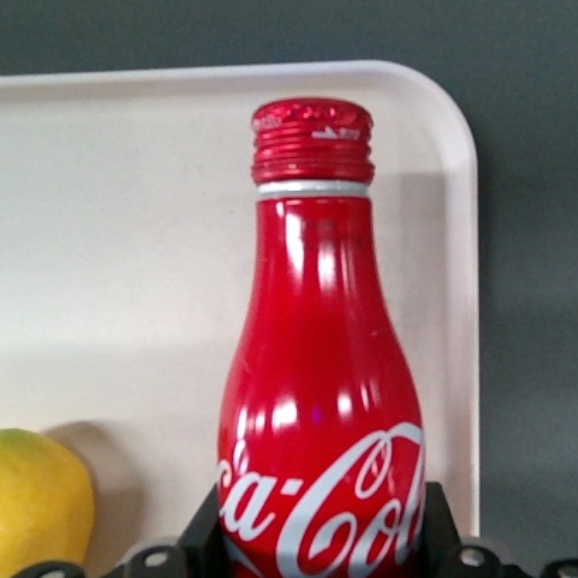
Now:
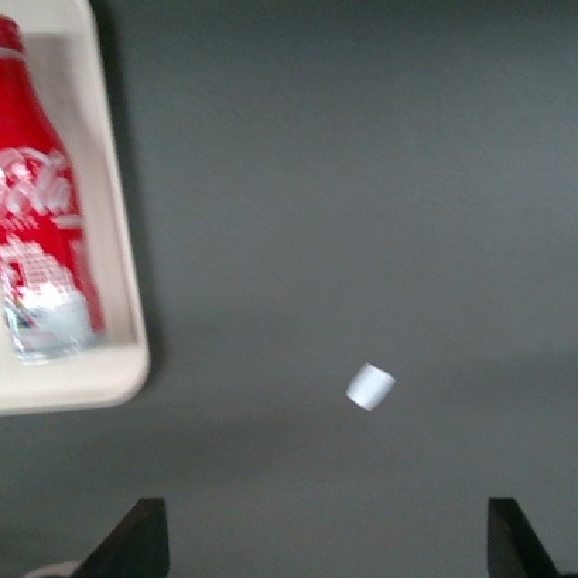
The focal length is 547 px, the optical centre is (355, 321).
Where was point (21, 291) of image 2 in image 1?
out of view
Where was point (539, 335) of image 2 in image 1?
out of view
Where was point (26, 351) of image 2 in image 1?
out of view
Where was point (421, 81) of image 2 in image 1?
out of view
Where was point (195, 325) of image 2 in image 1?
out of view
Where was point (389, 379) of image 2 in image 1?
out of view
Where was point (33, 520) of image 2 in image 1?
out of view
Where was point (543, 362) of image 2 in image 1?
out of view
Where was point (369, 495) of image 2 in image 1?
out of view
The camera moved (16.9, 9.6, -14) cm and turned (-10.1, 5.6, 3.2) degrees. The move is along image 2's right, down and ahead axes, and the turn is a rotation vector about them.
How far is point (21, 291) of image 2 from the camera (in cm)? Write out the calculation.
Match in image 1: out of view, so can't triangulate
Depth by eye ≈ 30.3 cm
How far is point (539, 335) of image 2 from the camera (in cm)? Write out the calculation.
Match in image 1: out of view, so can't triangulate
Depth by eye ≈ 37.8 cm
